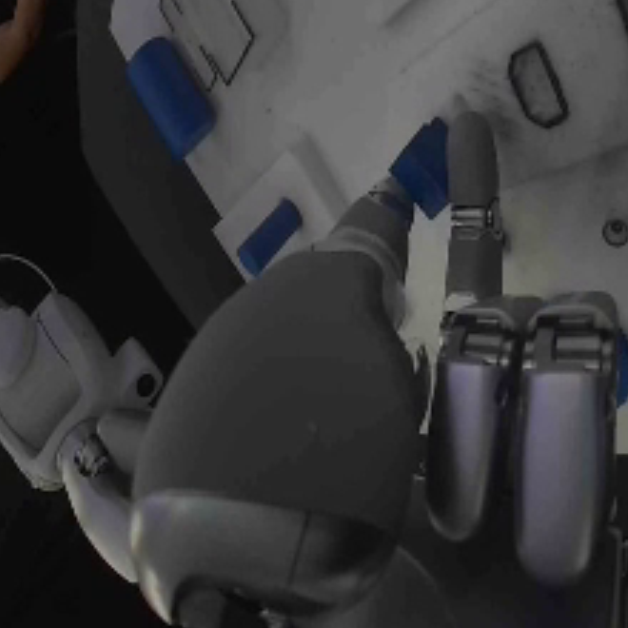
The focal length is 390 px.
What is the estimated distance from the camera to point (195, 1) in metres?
0.17

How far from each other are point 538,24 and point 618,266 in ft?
0.28

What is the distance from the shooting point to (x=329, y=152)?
0.20m

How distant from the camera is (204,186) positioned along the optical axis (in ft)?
1.04

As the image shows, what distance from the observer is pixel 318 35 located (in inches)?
6.15

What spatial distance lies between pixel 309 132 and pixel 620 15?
15.3cm

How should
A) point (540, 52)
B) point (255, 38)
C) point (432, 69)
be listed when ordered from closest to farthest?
point (540, 52) < point (432, 69) < point (255, 38)

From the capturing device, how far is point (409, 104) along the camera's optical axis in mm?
136

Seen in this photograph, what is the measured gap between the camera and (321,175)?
0.20 m

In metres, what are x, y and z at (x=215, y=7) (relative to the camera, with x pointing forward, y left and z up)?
(0.164, 0.053, 0.114)

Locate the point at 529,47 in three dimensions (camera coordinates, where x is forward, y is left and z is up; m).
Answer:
(0.092, -0.062, 0.064)

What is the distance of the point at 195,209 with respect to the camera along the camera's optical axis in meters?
0.37

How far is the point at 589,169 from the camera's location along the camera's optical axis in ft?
0.36

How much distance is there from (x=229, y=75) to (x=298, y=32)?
3.9cm

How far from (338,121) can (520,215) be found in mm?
93

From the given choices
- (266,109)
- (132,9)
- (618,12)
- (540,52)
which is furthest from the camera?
(132,9)

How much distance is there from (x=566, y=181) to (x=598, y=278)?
4.0cm

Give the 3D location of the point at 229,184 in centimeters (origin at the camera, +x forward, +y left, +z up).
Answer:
(28.3, 6.4, 7.4)

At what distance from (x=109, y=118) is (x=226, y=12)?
314mm

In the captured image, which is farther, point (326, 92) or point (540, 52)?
point (326, 92)

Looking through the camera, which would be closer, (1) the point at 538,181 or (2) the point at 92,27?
(1) the point at 538,181

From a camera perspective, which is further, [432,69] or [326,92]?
[326,92]

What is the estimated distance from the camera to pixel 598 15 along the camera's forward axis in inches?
2.88
